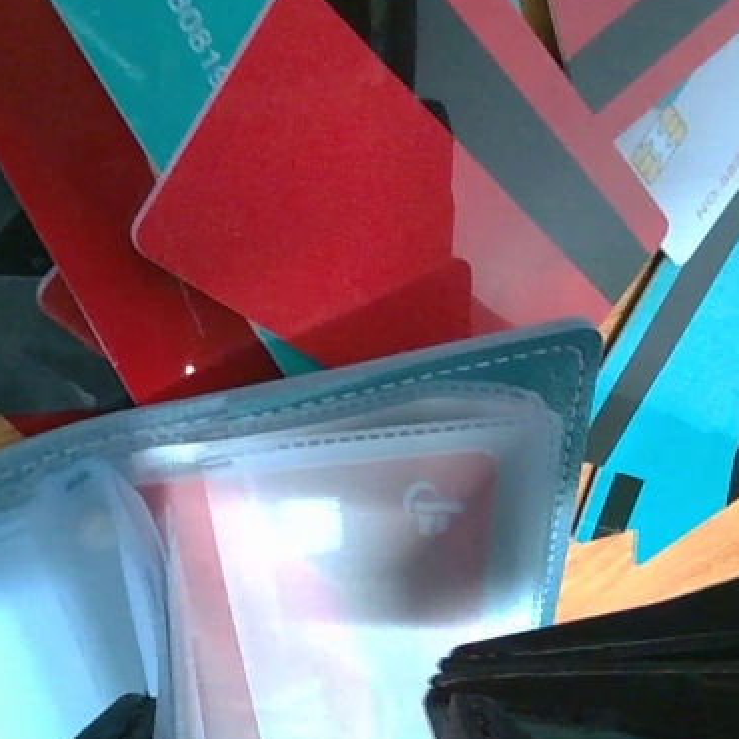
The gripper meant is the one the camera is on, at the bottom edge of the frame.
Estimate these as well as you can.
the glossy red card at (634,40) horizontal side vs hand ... Right
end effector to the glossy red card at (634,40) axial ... 65 mm
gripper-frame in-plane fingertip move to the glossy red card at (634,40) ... Right: 50 mm, then up: 78 mm
